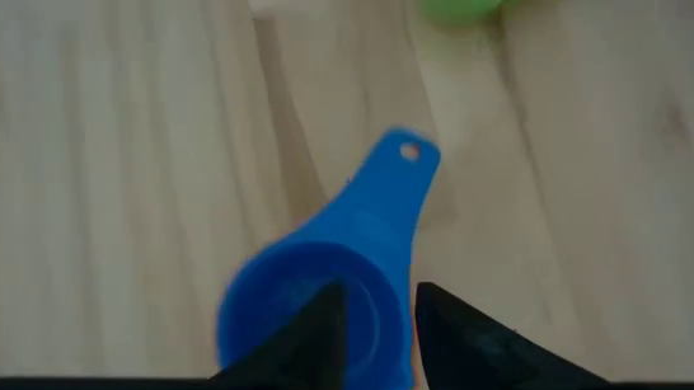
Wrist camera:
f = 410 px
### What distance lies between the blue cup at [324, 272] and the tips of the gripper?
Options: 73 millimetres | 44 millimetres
73 millimetres

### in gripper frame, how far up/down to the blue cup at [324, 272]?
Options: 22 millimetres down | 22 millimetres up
22 millimetres down

